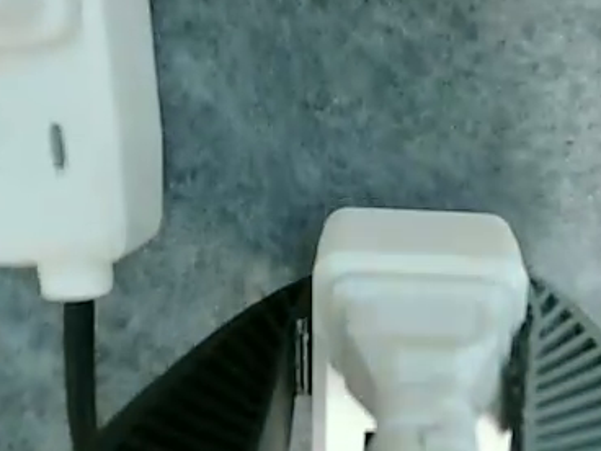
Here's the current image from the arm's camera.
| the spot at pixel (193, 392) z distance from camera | 103 mm |
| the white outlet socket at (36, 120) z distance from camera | 139 mm |
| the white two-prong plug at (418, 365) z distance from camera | 101 mm |
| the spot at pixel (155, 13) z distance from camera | 163 mm |
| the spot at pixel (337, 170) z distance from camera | 160 mm |
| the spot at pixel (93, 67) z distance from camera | 136 mm |
